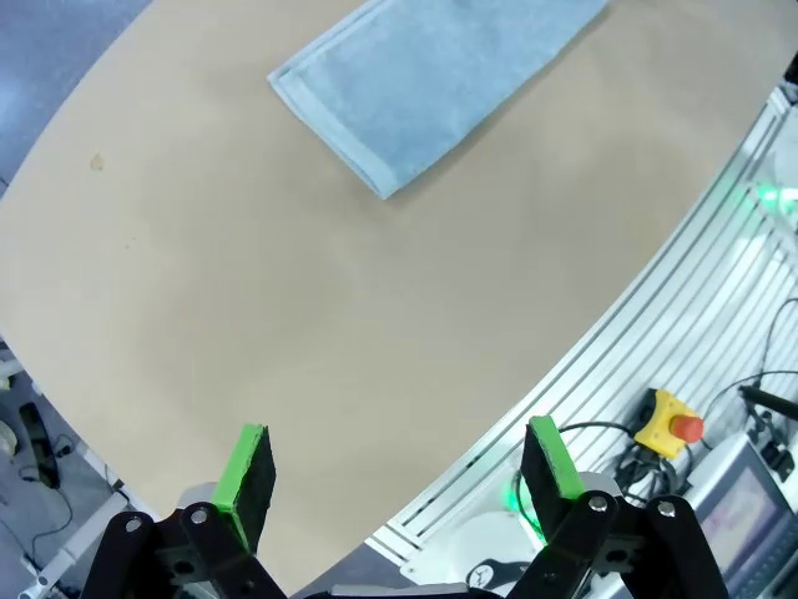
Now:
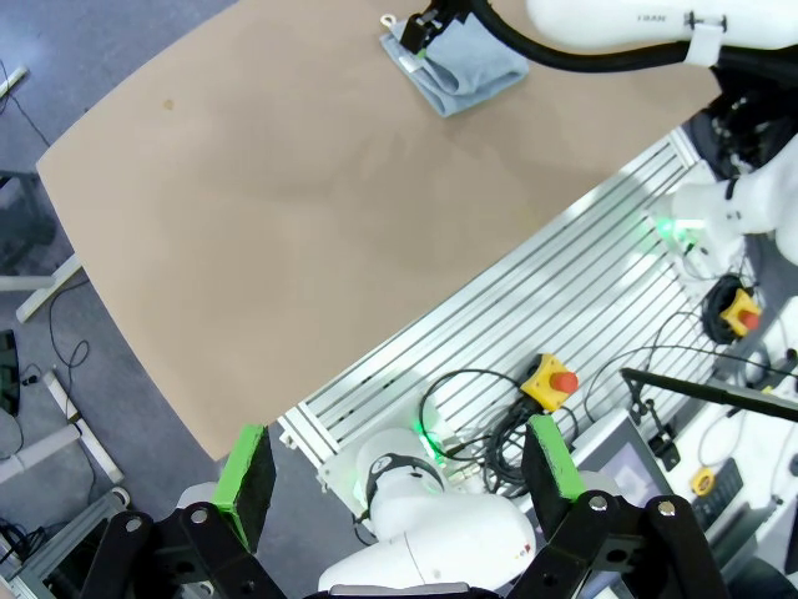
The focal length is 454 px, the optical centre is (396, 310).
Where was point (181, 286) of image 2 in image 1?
[177, 418]
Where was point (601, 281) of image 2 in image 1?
[711, 281]
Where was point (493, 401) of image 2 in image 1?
[599, 455]
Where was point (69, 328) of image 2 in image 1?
hidden
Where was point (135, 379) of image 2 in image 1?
hidden
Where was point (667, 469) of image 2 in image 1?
[782, 481]
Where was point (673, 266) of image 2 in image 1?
[781, 244]
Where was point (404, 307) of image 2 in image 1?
[493, 399]
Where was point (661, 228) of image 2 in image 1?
[765, 200]
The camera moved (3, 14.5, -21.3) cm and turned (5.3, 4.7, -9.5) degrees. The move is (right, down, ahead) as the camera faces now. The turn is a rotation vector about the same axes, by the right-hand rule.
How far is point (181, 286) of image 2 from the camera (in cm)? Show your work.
Same point in image 1: (177, 418)
Lens distortion: too large to triangulate
Estimated depth ≈ 61.6 cm
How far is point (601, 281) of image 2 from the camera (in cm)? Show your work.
Same point in image 1: (711, 281)
Lens distortion: too large to triangulate
Estimated depth ≈ 82.9 cm
